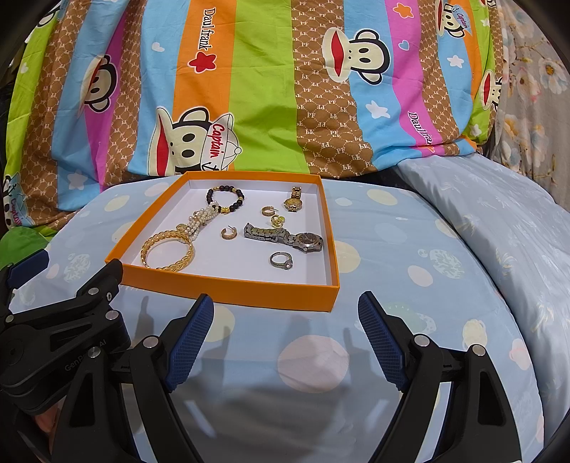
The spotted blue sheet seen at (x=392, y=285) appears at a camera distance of 7.4 in.
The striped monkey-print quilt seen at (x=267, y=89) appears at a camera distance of 15.9 in.
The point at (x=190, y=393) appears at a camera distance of 4.3 in.
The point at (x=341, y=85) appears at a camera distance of 17.0 in.
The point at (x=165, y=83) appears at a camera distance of 13.8 in.
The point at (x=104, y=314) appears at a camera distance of 2.8 in.
